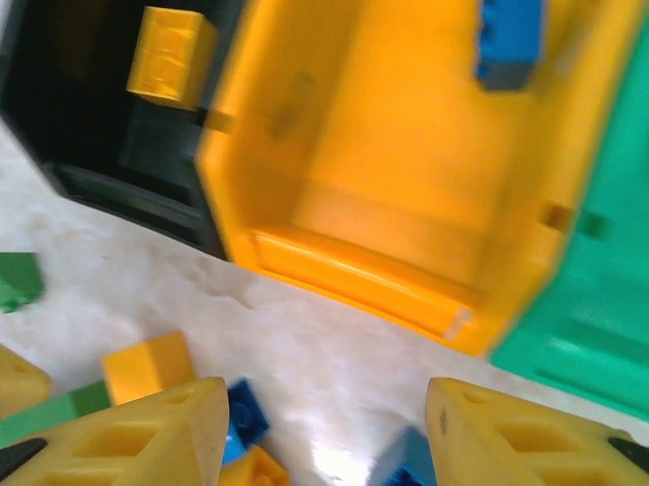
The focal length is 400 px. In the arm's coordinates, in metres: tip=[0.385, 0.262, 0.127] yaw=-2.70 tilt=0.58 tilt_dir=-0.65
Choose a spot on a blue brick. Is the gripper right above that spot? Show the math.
Blue brick: pixel (404, 465)
Where the gripper would land: (391, 329)
Offset right in the image ≈ 0.010 m
Offset up in the image ≈ -0.049 m
Image right, in the arm's axes = (cos(yaw), sin(yaw)) = (cos(-2.70), sin(-2.70)) = (-0.904, -0.427)
Image up, in the arm's axes = (-sin(yaw), cos(yaw)) = (0.427, -0.904)
Move = offset right × image right + offset up × image up = 0.010 × (-0.904, -0.427) + (-0.049) × (0.427, -0.904) = (-0.030, 0.040) m
New position = tip + move = (0.385, 0.262) + (-0.030, 0.040) = (0.355, 0.302) m
Distance to move = √((-0.030)² + 0.040²) = 0.050 m
Lined up (within 0.02 m)? 0.050 ≥ 0.02, so no
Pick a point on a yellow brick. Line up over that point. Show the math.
Yellow brick: pixel (156, 365)
Where the gripper would land: (391, 329)
Offset right in the image ≈ -0.119 m
Offset up in the image ≈ -0.019 m
Image right, in the arm's axes = (cos(yaw), sin(yaw)) = (cos(-2.70), sin(-2.70)) = (-0.904, -0.427)
Image up, in the arm's axes = (-sin(yaw), cos(yaw)) = (0.427, -0.904)
Move = offset right × image right + offset up × image up = -0.119 × (-0.904, -0.427) + (-0.019) × (0.427, -0.904) = (0.099, 0.068) m
New position = tip + move = (0.385, 0.262) + (0.099, 0.068) = (0.484, 0.330) m
Distance to move = √(0.099² + 0.068²) = 0.120 m
Lined up to begin with (within 0.02 m)? 0.120 ≥ 0.02, so no
